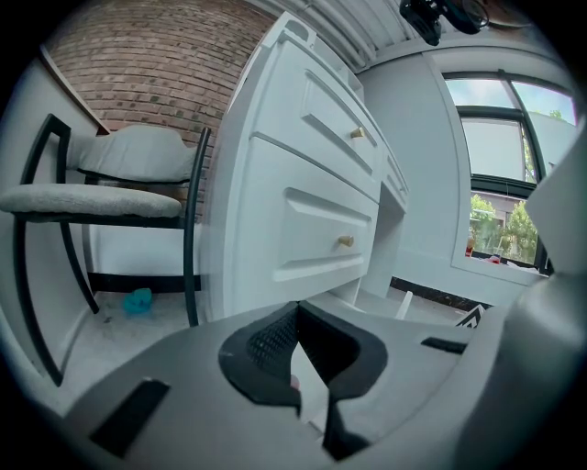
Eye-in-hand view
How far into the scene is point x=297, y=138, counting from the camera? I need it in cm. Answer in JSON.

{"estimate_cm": 16.5}

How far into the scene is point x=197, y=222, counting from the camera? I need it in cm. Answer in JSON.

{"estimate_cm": 63.9}

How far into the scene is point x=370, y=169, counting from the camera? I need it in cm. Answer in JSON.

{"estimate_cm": 31.1}

